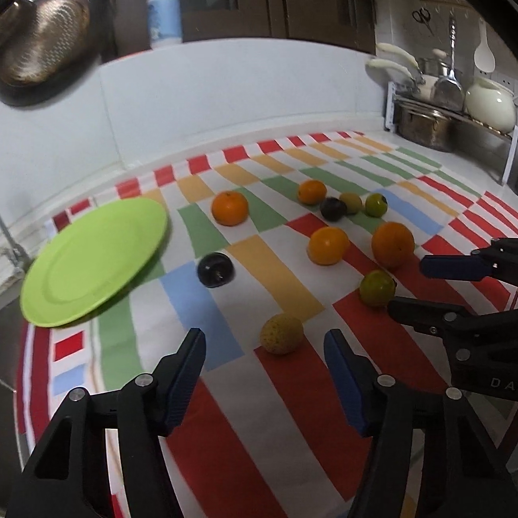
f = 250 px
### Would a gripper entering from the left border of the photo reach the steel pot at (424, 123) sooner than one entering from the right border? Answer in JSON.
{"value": "no"}

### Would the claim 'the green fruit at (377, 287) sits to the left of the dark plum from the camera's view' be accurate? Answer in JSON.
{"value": "no"}

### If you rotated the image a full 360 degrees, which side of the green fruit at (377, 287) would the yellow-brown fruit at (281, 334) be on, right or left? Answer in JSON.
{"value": "left"}

